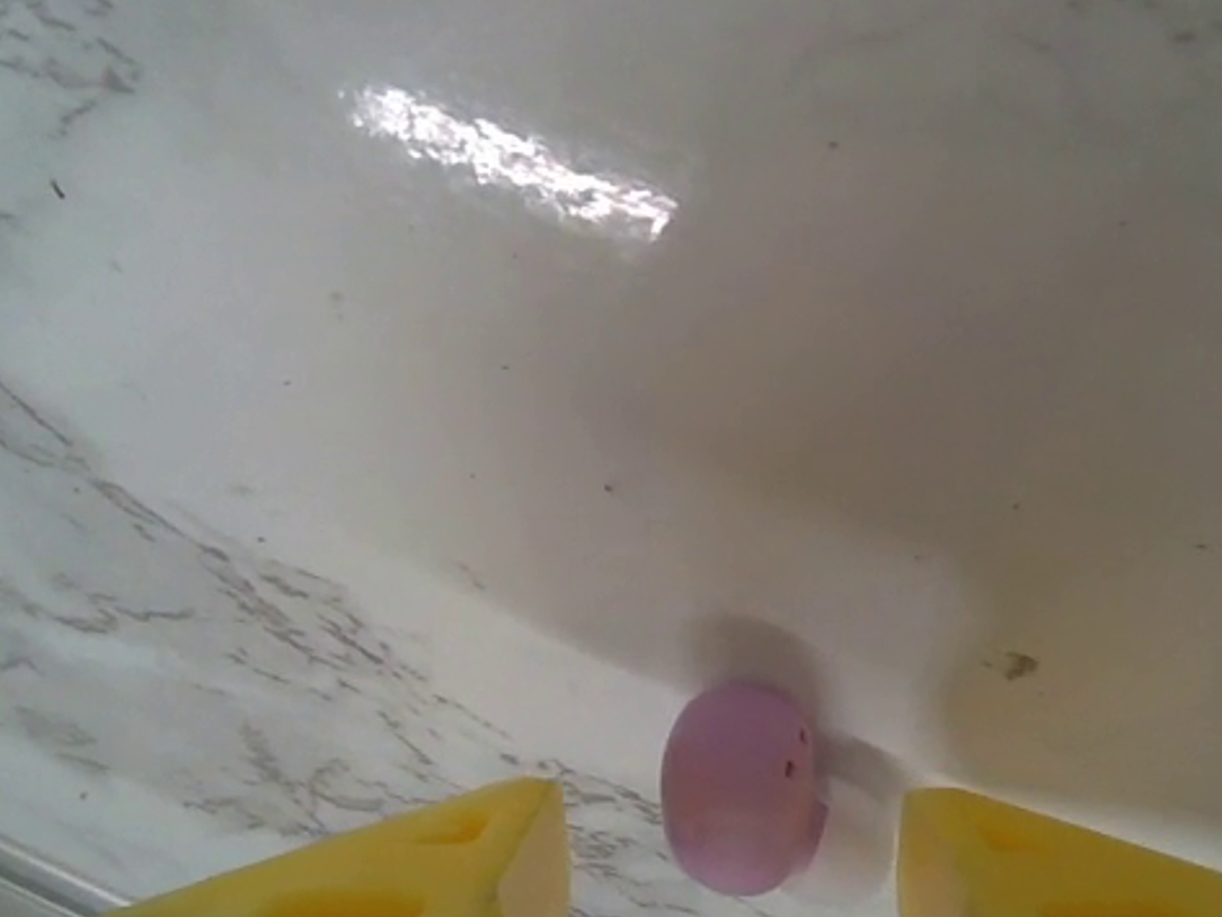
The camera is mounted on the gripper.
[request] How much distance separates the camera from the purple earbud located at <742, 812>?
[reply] 9.0 centimeters
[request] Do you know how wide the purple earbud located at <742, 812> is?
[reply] 1.4 centimeters
